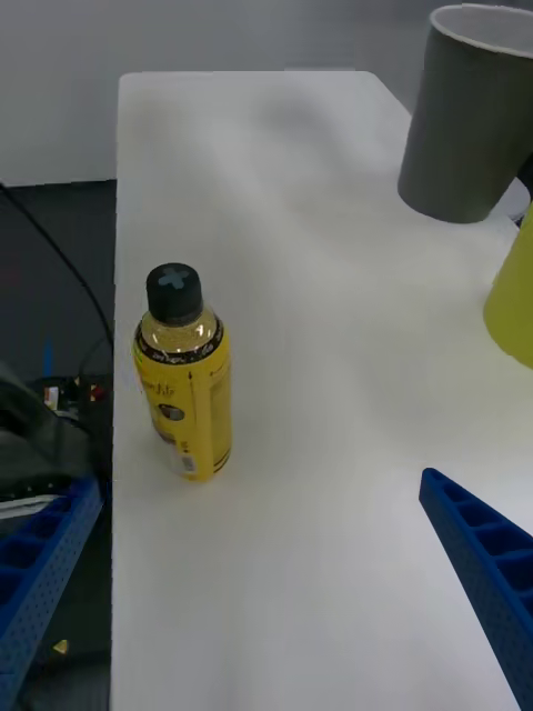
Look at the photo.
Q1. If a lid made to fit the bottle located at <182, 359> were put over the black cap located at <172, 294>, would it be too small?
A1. no

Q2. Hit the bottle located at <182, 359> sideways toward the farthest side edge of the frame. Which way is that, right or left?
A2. right

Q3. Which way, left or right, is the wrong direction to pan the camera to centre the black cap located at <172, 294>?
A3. right

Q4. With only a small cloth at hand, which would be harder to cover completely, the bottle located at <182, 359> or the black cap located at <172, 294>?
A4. the bottle

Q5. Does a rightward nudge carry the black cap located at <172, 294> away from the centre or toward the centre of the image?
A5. toward the centre

